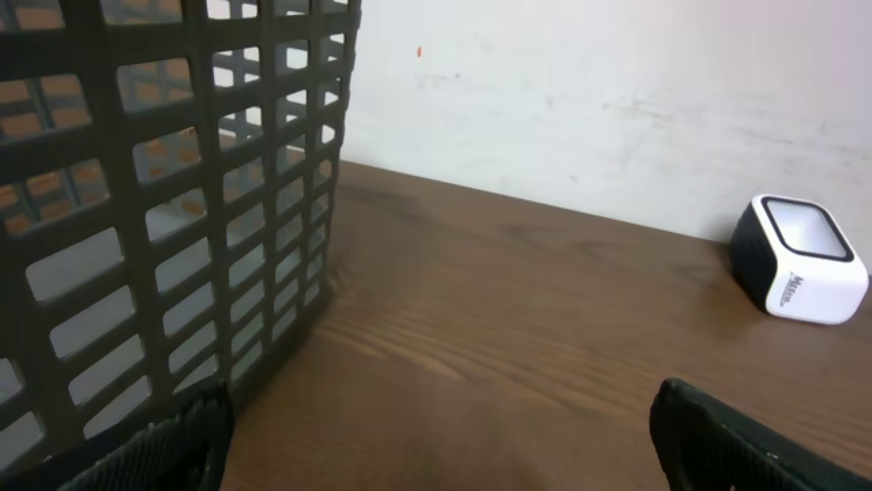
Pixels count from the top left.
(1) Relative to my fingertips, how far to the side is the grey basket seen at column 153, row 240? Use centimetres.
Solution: left: 10.1 cm
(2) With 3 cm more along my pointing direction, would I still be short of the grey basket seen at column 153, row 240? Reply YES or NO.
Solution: YES
